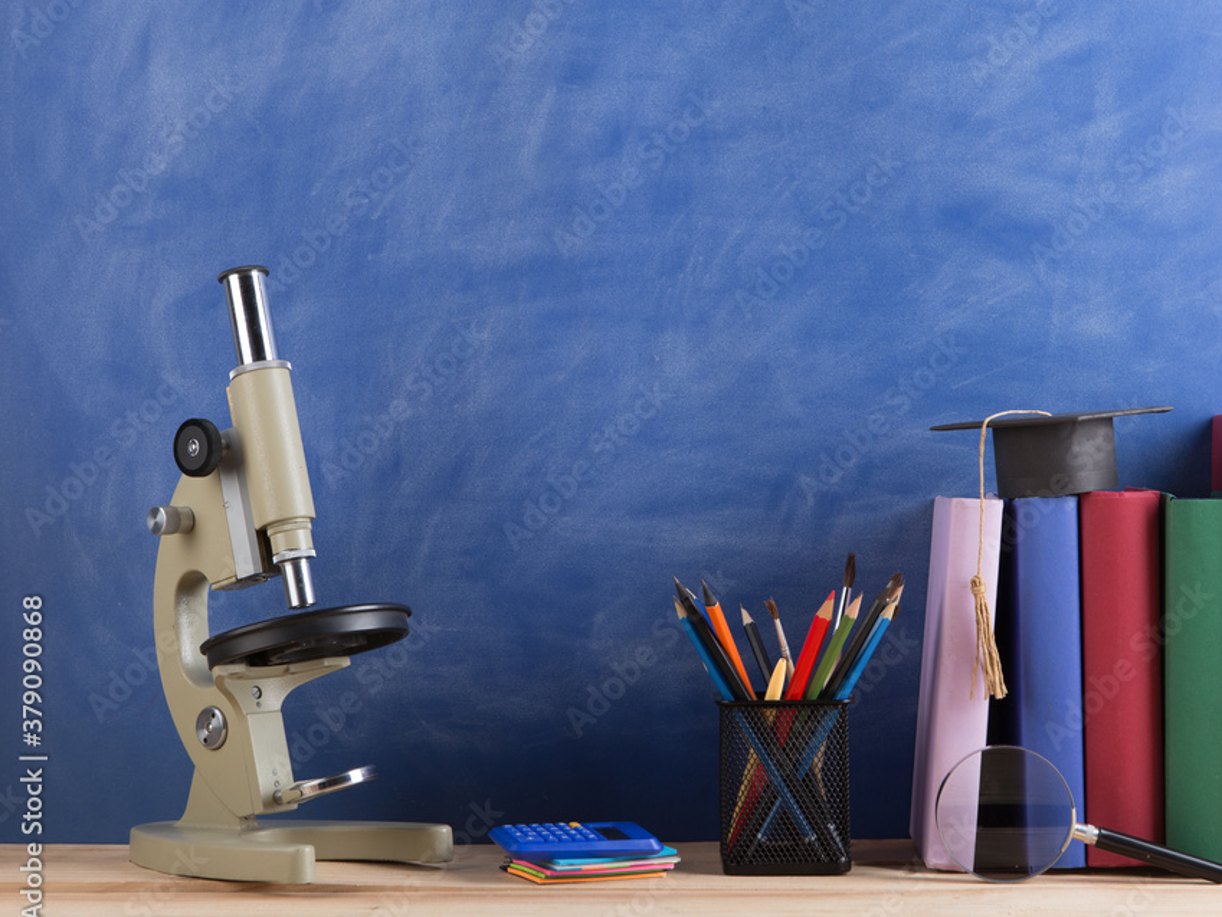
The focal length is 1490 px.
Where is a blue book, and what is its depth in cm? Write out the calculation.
Pixel: (1044, 641)
Endpoints: (1035, 497), (1058, 868)
Apparent span = sqrt((1058 - 1035)^2 + (868 - 497)^2) = 372 px
Real span ≈ 21.0 cm
Depth = focal length * real span / apparent span = 1490 * 21.0 / 372 = 84.1 cm
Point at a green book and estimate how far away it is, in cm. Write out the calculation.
Pixel: (1206, 678)
Endpoints: (1206, 500), (1209, 857)
Apparent span = sqrt((1209 - 1206)^2 + (857 - 500)^2) = 357 px
Real span ≈ 20.0 cm
Depth = focal length * real span / apparent span = 1490 * 20.0 / 357 = 83.5 cm
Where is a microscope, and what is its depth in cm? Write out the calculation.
Pixel: (255, 660)
Endpoints: (229, 271), (268, 880)
Apparent span = sqrt((268 - 229)^2 + (880 - 271)^2) = 610 px
Real span ≈ 33.8 cm
Depth = focal length * real span / apparent span = 1490 * 33.8 / 610 = 82.6 cm
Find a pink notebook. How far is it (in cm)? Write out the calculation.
Pixel: (950, 661)
Endpoints: (927, 865), (967, 500)
Apparent span = sqrt((967 - 927)^2 + (865 - 500)^2) = 367 px
Real span ≈ 20.7 cm
Depth = focal length * real span / apparent span = 1490 * 20.7 / 367 = 84.0 cm
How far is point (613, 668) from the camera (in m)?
0.94
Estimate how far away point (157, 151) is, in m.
0.95
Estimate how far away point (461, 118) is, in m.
0.95
